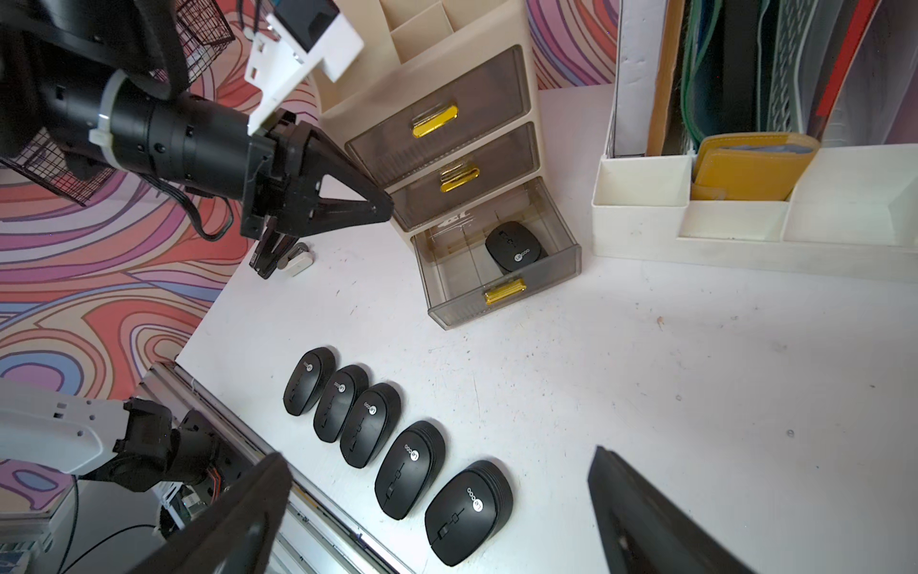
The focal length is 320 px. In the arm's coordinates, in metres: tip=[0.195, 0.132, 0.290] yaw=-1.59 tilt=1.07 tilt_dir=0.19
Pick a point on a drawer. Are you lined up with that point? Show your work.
Drawer: at (482, 100)
Going straight down, the gripper lands at: (546, 498)
Offset right in the image ≈ 0.007 m, after correcting for the viewing angle (in raw pixels, the point is left of the landing spot)
Offset up in the image ≈ 0.320 m
Image right, in the arm's axes = (cos(yaw), sin(yaw)) = (cos(-1.59), sin(-1.59)) = (-0.019, -1.000)
Image up, in the arm's axes = (-sin(yaw), cos(yaw)) = (1.000, -0.019)
Move = offset right × image right + offset up × image up = 0.007 × (-0.019, -1.000) + 0.320 × (1.000, -0.019) = (0.320, -0.013) m
New position = tip + move = (0.195, 0.132) + (0.320, -0.013) = (0.515, 0.119) m
Length of the move = √(0.320² + (-0.013)²) = 0.320 m
Lined up (within 0.02 m)? 0.320 ≥ 0.02, so no
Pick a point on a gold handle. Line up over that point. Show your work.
Gold handle: at (498, 293)
Going straight down, the gripper lands at: (546, 498)
Offset right in the image ≈ -0.022 m
Offset up in the image ≈ 0.201 m
Image right, in the arm's axes = (cos(yaw), sin(yaw)) = (cos(-1.59), sin(-1.59)) = (-0.019, -1.000)
Image up, in the arm's axes = (-sin(yaw), cos(yaw)) = (1.000, -0.019)
Move = offset right × image right + offset up × image up = -0.022 × (-0.019, -1.000) + 0.201 × (1.000, -0.019) = (0.201, 0.018) m
New position = tip + move = (0.195, 0.132) + (0.201, 0.018) = (0.396, 0.150) m
Length of the move = √(0.201² + 0.018²) = 0.202 m
Lined up before moving (within 0.02 m)? 0.202 ≥ 0.02, so no
